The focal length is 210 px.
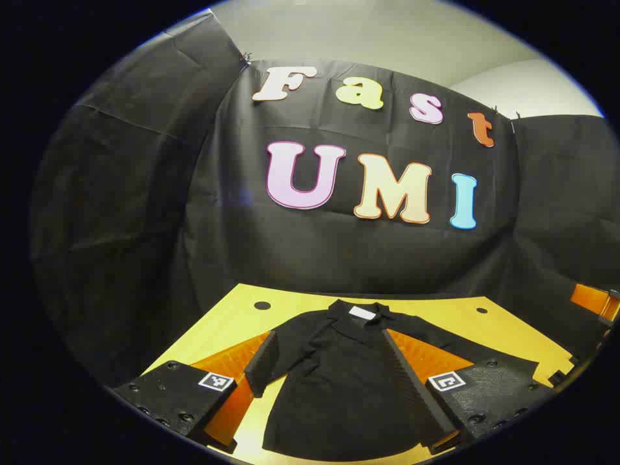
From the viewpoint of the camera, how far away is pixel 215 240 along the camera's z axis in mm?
821

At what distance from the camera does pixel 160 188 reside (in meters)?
0.57

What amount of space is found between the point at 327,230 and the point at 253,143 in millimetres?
540

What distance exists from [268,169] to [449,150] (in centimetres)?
83.4

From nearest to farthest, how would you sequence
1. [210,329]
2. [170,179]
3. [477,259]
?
[210,329], [170,179], [477,259]

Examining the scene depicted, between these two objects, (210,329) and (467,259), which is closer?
(210,329)

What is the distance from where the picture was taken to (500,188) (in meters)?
0.69

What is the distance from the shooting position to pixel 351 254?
0.76 m

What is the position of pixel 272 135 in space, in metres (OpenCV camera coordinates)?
(-0.171, -0.474, 0.784)

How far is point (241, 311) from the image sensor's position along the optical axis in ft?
1.70

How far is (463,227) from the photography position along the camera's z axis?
71.6cm

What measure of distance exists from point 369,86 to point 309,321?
3.825 feet

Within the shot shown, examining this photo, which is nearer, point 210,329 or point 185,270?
point 210,329

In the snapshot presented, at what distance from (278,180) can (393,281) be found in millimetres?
648

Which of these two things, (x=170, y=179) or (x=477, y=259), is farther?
(x=477, y=259)

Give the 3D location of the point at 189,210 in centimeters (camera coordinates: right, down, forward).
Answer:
(-53.2, -10.8, 78.4)

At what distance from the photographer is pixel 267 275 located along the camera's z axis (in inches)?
31.20

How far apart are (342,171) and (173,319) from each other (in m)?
0.99

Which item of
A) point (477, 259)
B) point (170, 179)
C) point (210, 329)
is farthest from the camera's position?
point (477, 259)

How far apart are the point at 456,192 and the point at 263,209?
83.5 cm

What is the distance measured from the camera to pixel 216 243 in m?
0.82

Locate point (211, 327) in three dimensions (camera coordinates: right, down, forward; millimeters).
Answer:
(-251, 263, 414)

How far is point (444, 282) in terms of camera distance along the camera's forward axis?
73.1 centimetres
